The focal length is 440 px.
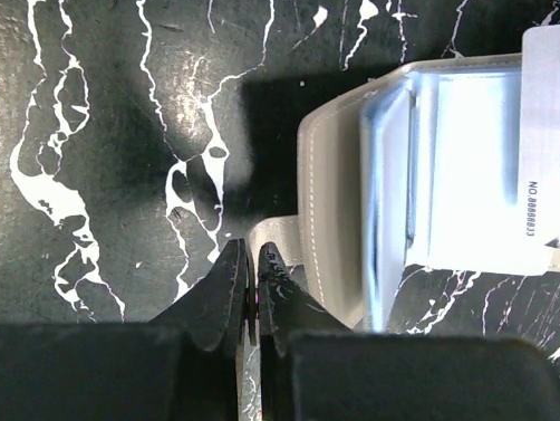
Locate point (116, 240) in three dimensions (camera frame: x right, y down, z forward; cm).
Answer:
(-6.5, 1.2, 17.1)

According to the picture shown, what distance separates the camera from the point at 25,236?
15.7 cm

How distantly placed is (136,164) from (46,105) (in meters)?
0.037

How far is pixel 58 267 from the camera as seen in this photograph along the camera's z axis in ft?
0.547

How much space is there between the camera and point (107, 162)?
0.517ft

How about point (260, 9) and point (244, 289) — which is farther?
point (260, 9)

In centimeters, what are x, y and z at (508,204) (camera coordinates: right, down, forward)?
(9.2, -0.2, 18.0)

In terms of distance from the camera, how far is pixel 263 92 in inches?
6.66

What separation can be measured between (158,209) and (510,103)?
5.65 inches

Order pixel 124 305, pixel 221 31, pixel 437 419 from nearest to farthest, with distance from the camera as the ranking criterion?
pixel 437 419, pixel 221 31, pixel 124 305

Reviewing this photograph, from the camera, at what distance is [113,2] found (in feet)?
0.451

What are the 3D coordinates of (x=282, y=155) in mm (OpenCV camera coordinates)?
(1, -23, 183)

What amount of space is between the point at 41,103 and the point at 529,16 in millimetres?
212

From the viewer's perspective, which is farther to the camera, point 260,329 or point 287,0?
point 287,0

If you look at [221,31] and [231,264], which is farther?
[221,31]

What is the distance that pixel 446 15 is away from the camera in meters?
0.185

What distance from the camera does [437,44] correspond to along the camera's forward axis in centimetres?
19.0

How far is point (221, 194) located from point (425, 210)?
3.66 inches

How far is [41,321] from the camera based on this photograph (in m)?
0.173

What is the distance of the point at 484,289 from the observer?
0.271 metres

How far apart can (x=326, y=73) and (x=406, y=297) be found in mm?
137

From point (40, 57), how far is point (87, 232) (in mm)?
66

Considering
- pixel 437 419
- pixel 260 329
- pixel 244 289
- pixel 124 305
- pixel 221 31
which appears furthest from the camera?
pixel 124 305
